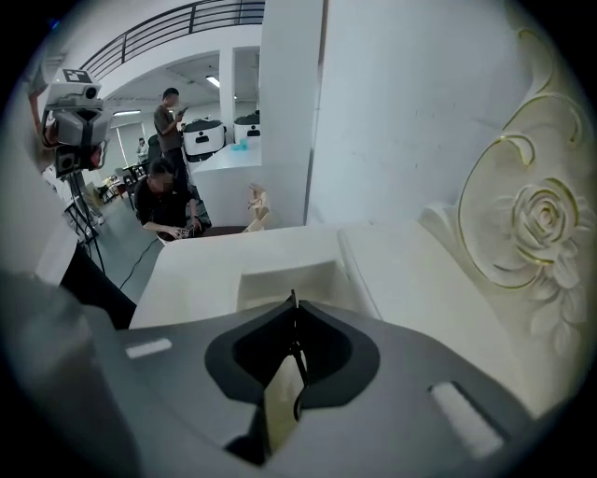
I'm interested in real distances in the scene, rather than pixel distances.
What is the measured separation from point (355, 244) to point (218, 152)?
1272 mm

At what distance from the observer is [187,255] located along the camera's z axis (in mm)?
227

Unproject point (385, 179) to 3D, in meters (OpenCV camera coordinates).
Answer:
(0.191, -0.125, 0.272)

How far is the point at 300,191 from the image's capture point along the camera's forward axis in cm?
80.5

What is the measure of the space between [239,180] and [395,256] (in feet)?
2.543

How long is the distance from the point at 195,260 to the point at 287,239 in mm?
178

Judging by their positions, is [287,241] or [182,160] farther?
[182,160]

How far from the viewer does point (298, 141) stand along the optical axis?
0.621 metres

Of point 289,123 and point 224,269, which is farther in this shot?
point 289,123

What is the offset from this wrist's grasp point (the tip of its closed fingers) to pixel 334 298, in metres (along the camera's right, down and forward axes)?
(0.052, 0.028, 0.065)

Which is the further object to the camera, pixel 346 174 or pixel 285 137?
pixel 285 137

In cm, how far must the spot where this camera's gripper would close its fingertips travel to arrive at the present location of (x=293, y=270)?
4.9

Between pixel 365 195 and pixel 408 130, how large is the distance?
187 mm

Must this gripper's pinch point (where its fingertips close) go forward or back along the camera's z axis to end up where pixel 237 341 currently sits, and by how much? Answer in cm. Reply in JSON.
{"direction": "back", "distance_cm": 5.6}

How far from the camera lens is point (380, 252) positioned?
0.133 metres

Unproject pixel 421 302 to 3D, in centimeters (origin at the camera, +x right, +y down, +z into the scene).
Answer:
(10.5, 5.7, 9.3)

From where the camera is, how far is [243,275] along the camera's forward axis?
0.417 feet

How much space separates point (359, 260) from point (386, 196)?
0.755 ft

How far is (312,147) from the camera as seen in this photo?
0.654 meters

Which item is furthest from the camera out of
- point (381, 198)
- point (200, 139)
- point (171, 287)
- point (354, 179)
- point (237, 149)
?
point (200, 139)

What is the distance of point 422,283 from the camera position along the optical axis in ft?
0.346

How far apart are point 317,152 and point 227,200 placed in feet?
1.827

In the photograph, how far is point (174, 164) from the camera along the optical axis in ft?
4.073

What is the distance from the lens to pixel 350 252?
0.441 ft

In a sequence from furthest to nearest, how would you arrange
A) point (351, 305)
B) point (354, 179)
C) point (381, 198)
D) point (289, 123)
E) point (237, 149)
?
point (237, 149) > point (289, 123) > point (354, 179) > point (381, 198) > point (351, 305)

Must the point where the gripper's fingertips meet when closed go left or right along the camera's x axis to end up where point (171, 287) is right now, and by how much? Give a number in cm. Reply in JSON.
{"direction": "left", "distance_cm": 20.6}

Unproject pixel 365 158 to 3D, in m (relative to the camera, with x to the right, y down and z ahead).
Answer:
(0.172, -0.204, 0.322)
